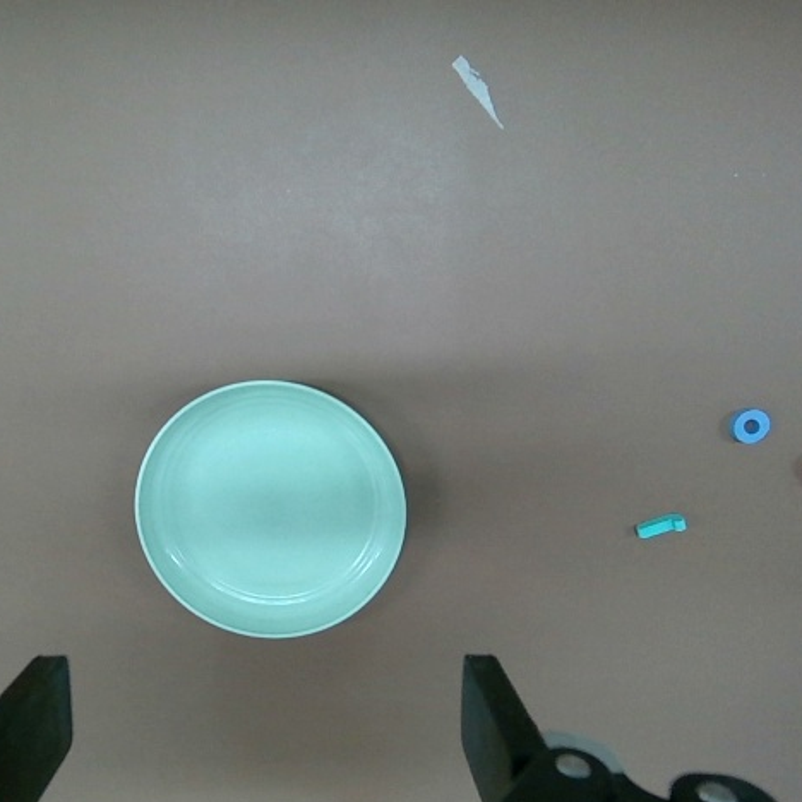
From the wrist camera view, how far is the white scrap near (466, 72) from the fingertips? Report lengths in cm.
41.9 cm
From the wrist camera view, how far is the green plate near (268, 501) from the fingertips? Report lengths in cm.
34.3 cm
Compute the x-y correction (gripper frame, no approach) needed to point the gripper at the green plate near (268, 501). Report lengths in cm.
left by 2.2 cm and down by 3.0 cm
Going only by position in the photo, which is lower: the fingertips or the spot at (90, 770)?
the spot at (90, 770)
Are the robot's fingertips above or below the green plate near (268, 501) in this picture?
below
